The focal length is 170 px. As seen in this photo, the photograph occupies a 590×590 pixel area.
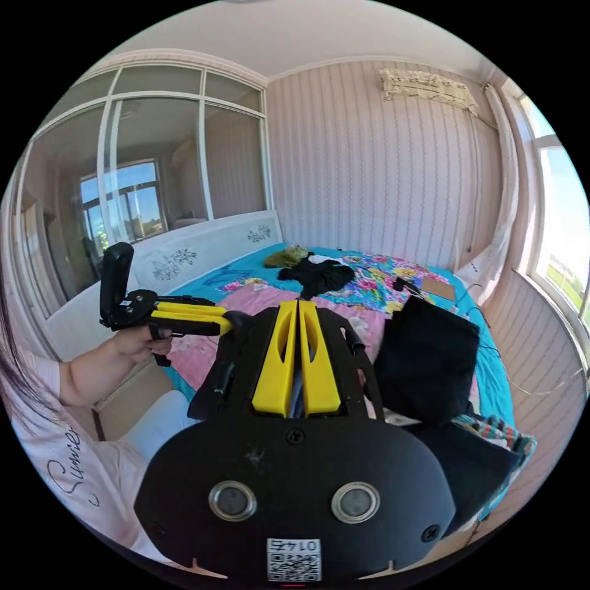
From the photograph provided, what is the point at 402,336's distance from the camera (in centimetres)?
36.4

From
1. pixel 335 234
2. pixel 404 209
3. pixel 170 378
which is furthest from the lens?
pixel 335 234

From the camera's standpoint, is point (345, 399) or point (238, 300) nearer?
point (345, 399)

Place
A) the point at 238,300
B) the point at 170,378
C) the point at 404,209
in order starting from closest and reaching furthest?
the point at 170,378 < the point at 238,300 < the point at 404,209

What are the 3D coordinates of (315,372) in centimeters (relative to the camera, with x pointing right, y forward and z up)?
(0.8, 7.0, -3.1)

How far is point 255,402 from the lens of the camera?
59 mm

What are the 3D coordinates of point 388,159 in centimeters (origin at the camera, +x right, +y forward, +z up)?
(89.3, 119.8, 138.1)

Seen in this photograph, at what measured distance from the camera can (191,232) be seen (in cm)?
131.1

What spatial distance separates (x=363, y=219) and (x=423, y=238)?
676 millimetres

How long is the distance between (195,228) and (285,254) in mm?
894

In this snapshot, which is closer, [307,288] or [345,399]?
[345,399]

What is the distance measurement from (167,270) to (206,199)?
75.8 centimetres

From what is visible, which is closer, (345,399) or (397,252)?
(345,399)

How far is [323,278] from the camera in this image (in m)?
1.26

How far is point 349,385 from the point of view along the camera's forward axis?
0.07 meters

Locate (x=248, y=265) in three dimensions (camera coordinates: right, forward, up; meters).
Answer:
(-0.487, 1.683, 0.366)

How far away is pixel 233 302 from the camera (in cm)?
111.9

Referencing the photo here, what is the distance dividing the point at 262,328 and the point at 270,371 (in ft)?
0.09

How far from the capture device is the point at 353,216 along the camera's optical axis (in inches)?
67.20

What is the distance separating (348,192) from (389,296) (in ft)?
4.13

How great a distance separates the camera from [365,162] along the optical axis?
1321mm

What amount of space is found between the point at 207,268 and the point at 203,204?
0.62 meters

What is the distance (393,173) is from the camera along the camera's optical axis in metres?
1.25
